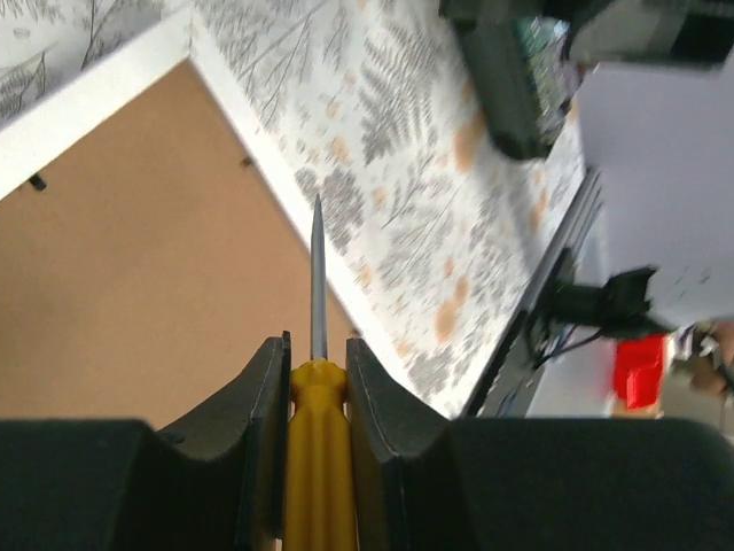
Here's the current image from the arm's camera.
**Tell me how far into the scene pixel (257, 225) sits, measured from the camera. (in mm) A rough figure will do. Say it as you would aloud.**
Two hundred sixty-four millimetres.

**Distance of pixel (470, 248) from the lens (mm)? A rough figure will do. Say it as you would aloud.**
Five hundred twenty-five millimetres.

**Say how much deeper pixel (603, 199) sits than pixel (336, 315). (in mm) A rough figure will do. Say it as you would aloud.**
Six hundred twenty-one millimetres.

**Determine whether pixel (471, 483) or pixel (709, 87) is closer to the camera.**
Pixel (471, 483).

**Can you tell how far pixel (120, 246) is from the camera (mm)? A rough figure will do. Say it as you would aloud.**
Two hundred four millimetres.

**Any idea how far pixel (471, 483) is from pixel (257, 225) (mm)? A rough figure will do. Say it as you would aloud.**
Two hundred forty-five millimetres.

